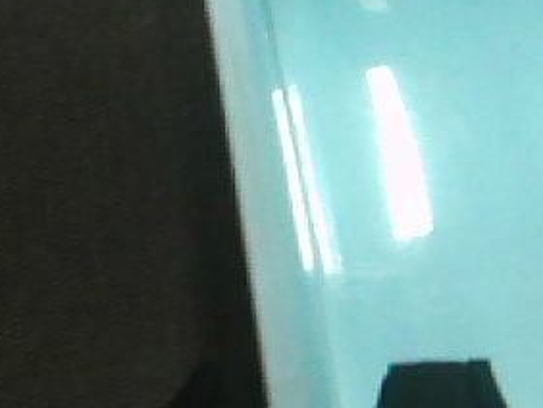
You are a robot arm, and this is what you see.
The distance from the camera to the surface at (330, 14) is 0.218 metres.
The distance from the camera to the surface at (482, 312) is 0.201 metres.
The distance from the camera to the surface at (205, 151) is 0.233 metres.
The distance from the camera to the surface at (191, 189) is 0.232 metres.
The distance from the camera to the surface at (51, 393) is 0.226 metres.
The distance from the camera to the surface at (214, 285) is 0.229 metres.
